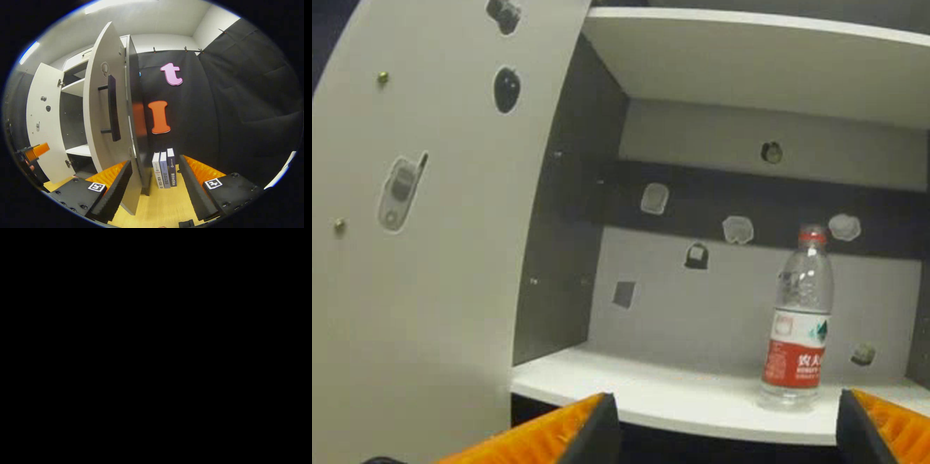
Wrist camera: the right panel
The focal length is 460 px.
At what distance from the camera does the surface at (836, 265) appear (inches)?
23.4 in.
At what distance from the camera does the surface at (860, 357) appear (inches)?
22.8 in.
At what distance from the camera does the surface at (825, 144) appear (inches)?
23.9 in.
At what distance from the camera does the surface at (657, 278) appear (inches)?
26.7 in.
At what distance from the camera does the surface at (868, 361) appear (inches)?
22.6 in.
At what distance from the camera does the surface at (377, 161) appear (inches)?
9.5 in.
